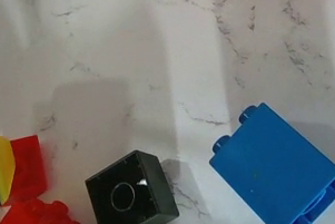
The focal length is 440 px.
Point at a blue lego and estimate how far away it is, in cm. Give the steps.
Location: (282, 168)
Edge pixels: (245, 202), (306, 138)
Span in the image = √((306 − 245)² + (202 − 138)²) = 88 px
Actual span ≈ 3.2 cm
Depth = focal length × actual span / span in the image = 440 × 3.2 / 88 = 16.0 cm
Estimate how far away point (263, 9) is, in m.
0.212
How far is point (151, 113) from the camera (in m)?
0.227
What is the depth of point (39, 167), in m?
0.247
